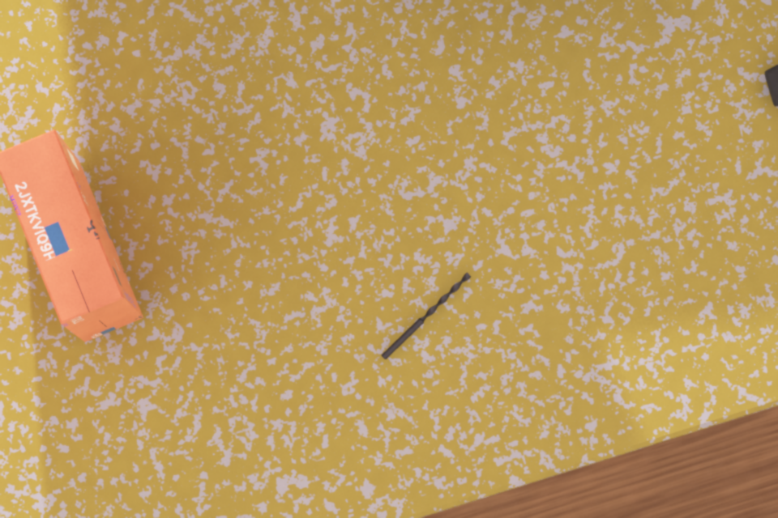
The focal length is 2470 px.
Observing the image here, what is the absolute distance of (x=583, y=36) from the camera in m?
1.125

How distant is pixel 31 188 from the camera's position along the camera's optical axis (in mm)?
1033

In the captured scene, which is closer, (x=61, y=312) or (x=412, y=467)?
(x=61, y=312)

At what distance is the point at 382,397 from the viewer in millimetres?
1104

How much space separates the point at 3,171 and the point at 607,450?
294mm

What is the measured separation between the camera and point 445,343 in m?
1.107

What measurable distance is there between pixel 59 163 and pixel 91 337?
0.336ft

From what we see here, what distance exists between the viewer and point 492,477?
110.0cm

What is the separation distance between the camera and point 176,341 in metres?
1.108

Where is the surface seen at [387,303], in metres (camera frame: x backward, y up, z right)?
(-1.110, -0.020, -0.001)

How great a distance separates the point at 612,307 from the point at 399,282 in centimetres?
9.6

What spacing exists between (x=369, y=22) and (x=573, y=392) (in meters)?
0.193

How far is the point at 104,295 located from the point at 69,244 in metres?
0.026

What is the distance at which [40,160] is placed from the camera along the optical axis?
103.4 cm

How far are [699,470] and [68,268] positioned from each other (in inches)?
42.37

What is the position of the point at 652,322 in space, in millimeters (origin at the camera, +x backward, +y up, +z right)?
(-1108, -29, 118)

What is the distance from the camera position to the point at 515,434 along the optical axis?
1102 mm

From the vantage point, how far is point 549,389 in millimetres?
1105

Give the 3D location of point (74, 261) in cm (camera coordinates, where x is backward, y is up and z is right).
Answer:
(-102.9, -0.1, -13.1)

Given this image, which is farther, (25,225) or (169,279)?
(169,279)

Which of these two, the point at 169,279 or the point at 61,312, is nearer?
the point at 61,312
